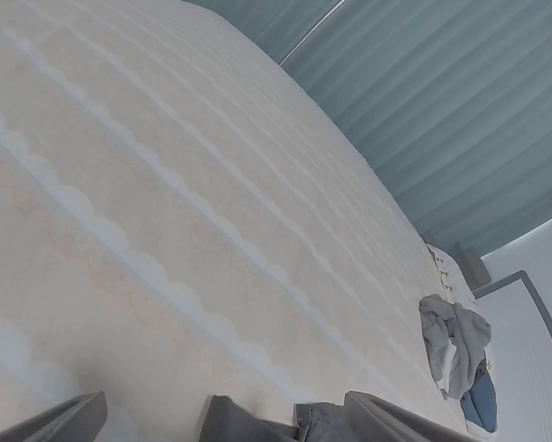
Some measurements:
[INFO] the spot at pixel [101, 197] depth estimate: 5.3 in.
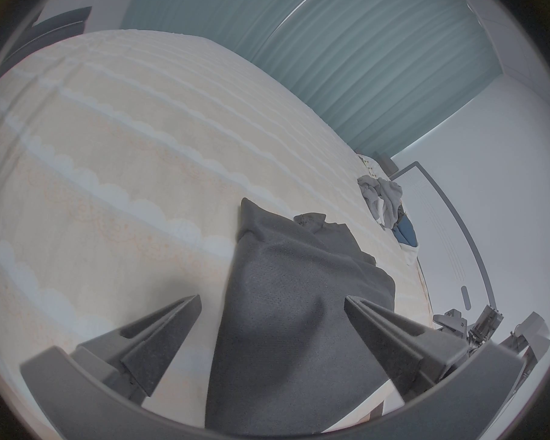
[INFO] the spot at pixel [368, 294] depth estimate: 7.4 in.
